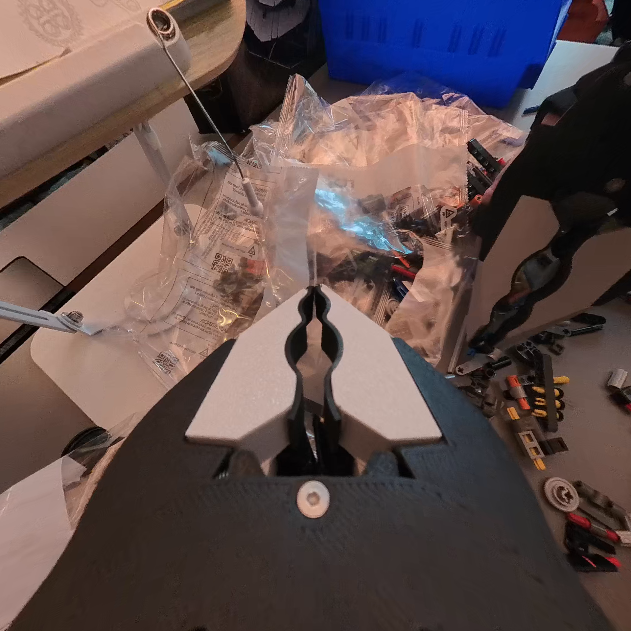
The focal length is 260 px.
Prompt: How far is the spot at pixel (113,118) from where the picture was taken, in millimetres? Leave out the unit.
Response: 133

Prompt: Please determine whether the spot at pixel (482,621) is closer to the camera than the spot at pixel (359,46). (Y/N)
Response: Y

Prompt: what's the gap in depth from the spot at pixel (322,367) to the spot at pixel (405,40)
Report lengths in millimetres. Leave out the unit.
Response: 115

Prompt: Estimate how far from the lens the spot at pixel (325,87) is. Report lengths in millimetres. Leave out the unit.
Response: 414

